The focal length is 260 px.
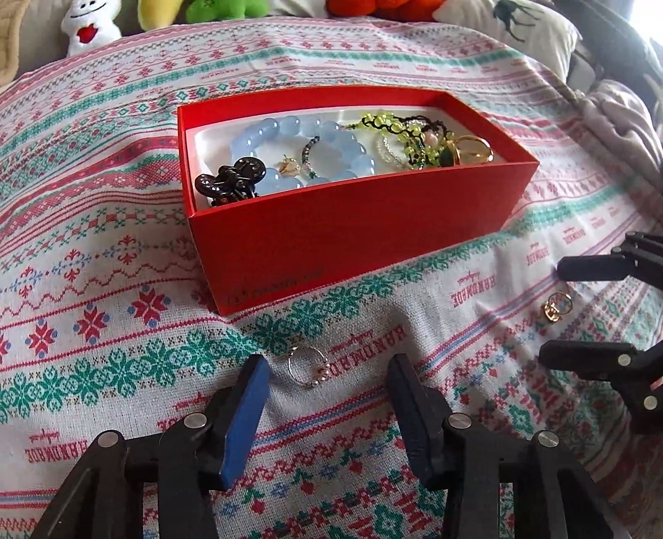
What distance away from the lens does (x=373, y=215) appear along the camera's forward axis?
0.11m

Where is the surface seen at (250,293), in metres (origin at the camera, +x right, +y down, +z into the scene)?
(-0.033, 0.006, 0.121)

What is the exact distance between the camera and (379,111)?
17.1 cm

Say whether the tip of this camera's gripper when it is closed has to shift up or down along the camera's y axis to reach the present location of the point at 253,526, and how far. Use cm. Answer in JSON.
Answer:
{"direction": "down", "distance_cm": 4.8}

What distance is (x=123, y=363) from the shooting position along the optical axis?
0.09 metres

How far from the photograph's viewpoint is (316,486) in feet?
0.29

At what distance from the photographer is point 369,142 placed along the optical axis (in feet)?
0.49

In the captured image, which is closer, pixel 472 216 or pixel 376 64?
pixel 472 216

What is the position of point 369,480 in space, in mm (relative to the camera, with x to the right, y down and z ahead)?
(14, 73, 93)

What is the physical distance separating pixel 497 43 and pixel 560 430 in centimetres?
58.4

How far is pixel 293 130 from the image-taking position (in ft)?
0.48

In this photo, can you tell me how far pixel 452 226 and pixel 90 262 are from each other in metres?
0.18

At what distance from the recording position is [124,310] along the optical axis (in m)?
0.10

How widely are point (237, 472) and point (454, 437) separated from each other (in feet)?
0.19

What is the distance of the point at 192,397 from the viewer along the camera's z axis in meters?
0.10

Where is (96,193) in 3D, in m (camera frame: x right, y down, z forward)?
(-0.137, -0.050, 0.134)

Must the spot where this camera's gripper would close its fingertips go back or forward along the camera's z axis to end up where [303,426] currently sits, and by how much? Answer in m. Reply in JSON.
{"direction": "back", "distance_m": 0.028}

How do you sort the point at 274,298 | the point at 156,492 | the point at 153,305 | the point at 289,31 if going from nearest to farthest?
1. the point at 156,492
2. the point at 153,305
3. the point at 274,298
4. the point at 289,31

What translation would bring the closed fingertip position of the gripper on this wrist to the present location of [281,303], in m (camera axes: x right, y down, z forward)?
(-0.021, -0.024, 0.001)

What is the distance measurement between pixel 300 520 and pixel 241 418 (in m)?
0.04

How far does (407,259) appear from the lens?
0.15 m

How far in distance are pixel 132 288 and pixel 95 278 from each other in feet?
0.07

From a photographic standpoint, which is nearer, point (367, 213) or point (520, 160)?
point (367, 213)

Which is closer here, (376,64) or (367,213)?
(367,213)

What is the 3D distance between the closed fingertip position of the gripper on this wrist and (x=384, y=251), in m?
0.05

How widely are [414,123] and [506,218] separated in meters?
0.08

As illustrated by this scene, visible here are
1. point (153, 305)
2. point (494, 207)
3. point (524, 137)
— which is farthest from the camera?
point (524, 137)
